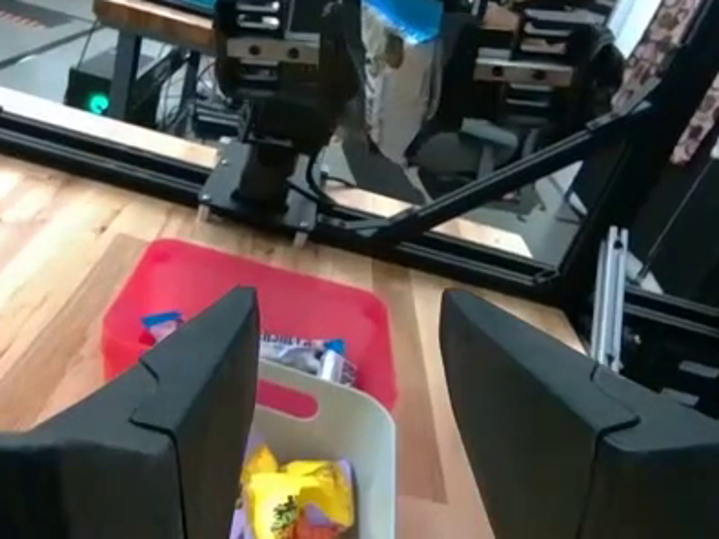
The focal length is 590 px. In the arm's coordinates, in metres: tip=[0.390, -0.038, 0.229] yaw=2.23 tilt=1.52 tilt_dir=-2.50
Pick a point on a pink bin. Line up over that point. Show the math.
Pink bin: at (308, 306)
Going straight down, the gripper lands: below the image
Gap right in the image ≈ 0.043 m
Gap up in the image ≈ 0.301 m
Image right, in the arm's axes = (cos(yaw), sin(yaw)) = (cos(2.23), sin(2.23)) = (-0.612, 0.790)
Image up, in the arm's axes = (-sin(yaw), cos(yaw)) = (-0.790, -0.612)
Move = gap right × image right + gap up × image up = 0.043 × (-0.612, 0.790) + 0.301 × (-0.790, -0.612) = (-0.264, -0.150) m
Target = tip + move = (0.390, -0.038) + (-0.264, -0.150) = (0.126, -0.188) m
Distance to move = √((-0.264)² + (-0.150)²) = 0.304 m
Lined up before moving (within 0.02 m)? 0.304 ≥ 0.02, so no
